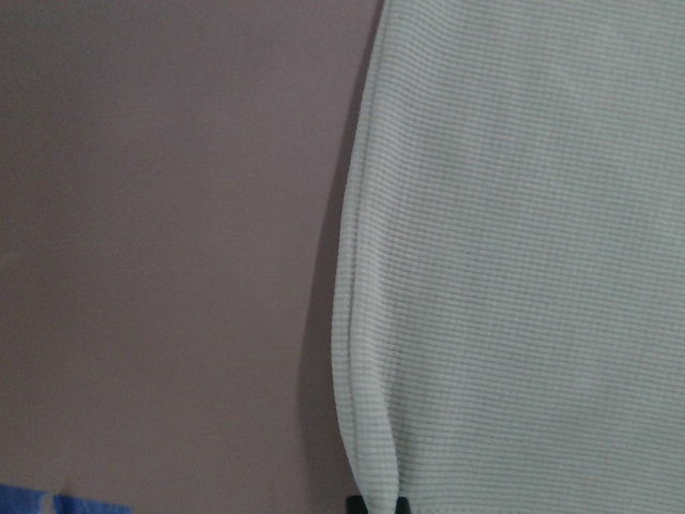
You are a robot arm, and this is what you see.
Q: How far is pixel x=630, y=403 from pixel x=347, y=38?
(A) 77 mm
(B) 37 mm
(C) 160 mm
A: C
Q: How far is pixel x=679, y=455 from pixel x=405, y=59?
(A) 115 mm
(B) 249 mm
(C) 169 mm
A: C
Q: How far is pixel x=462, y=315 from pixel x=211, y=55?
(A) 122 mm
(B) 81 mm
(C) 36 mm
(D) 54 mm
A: A
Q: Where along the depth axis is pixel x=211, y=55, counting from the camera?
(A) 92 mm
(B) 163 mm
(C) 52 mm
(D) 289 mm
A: B
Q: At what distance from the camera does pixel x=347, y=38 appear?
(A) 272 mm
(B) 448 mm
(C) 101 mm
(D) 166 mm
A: D
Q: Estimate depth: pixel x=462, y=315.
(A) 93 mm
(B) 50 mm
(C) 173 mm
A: C
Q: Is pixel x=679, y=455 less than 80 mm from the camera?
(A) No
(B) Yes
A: A
